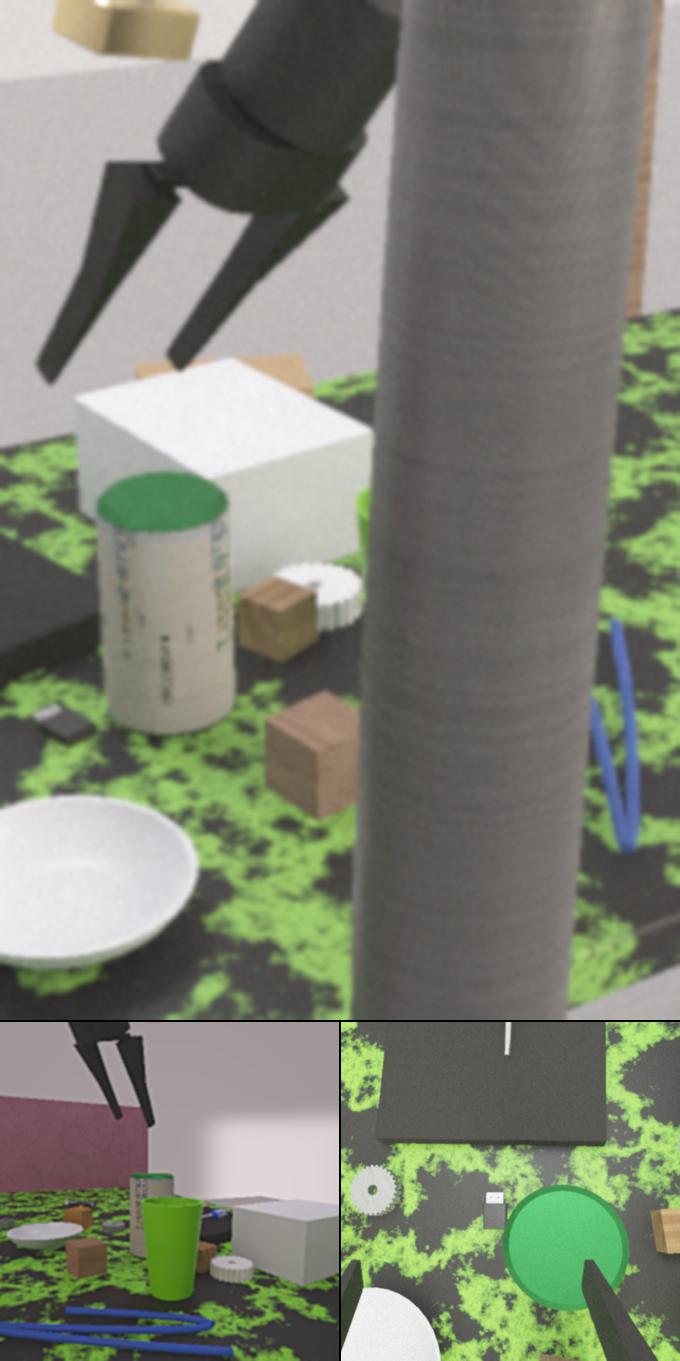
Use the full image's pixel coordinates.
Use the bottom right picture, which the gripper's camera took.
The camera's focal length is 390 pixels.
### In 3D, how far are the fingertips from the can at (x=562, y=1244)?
3.3 inches

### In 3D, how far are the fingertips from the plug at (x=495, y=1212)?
7.6 inches

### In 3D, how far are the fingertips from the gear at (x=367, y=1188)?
9.2 inches

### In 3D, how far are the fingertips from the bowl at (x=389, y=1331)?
9.3 inches

